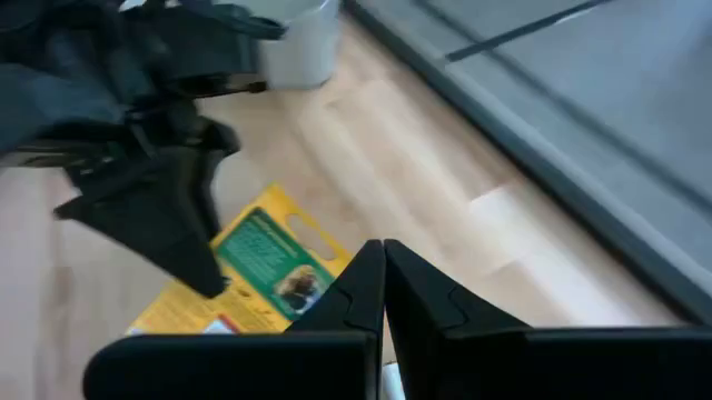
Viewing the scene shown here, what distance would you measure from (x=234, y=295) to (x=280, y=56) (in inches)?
9.16

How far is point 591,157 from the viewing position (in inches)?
54.36

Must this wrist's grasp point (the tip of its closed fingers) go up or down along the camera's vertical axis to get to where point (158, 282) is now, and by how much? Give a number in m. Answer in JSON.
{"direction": "down", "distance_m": 0.042}

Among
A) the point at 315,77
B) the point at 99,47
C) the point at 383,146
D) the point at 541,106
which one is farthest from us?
the point at 541,106

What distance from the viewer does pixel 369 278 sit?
0.257 feet

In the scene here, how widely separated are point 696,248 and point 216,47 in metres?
1.52

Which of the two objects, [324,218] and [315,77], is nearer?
[324,218]

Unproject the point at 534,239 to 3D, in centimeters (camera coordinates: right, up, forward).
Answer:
(12.8, -3.0, 25.6)

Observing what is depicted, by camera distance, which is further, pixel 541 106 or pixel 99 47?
pixel 541 106

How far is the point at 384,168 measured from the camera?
0.994 feet

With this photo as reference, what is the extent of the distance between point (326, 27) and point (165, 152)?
22.3 cm

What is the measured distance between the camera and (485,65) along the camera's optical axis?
176.3 cm

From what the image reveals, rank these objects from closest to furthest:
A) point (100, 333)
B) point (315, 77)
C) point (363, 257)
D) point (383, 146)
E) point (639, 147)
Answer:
point (363, 257), point (100, 333), point (383, 146), point (315, 77), point (639, 147)

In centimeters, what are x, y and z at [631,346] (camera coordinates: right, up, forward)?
(2.7, -1.5, 3.5)

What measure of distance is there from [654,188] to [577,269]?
139.3 cm

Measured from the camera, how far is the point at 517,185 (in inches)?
11.22

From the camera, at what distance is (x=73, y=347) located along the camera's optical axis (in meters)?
0.23

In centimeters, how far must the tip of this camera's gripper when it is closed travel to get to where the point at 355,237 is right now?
15.8

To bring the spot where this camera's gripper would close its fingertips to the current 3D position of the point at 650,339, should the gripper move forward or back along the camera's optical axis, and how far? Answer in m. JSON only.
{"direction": "back", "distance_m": 0.074}

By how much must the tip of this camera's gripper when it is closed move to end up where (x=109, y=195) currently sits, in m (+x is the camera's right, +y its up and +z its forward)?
(-0.118, 0.020, 0.049)

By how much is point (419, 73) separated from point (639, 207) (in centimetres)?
127.5

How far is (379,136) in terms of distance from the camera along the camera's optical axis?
1.067 ft

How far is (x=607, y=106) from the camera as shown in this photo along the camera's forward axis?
154.6 centimetres

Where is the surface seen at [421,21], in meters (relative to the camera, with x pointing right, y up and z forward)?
(0.369, 0.973, 1.989)

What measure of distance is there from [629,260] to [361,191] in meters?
0.19

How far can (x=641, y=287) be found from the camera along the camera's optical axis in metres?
0.23
